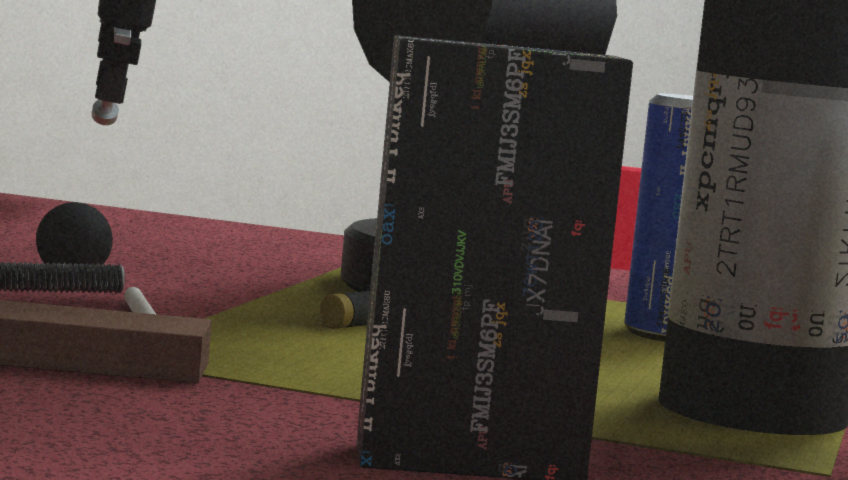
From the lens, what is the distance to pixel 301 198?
458.2cm

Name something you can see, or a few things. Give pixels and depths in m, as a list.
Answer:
- box (492, 259): 0.697 m

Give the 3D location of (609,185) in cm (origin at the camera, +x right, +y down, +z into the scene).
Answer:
(7.0, -2.0, 69.7)

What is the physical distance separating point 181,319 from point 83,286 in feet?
0.50

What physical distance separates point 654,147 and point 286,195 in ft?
11.72

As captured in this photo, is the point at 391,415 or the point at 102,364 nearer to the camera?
the point at 391,415

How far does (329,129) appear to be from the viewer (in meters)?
4.59

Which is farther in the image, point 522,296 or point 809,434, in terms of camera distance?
point 809,434

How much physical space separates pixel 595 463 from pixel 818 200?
0.533 feet

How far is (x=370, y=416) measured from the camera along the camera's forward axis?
27.65 inches

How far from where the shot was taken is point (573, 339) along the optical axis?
704mm

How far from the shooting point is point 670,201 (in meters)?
1.01

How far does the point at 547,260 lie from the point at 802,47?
180 millimetres

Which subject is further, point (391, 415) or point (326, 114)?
point (326, 114)

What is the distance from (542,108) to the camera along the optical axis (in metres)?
0.69

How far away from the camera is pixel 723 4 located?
0.82 metres

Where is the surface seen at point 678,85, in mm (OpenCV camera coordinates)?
(702, -426, 5128)

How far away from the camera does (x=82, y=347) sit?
0.81m
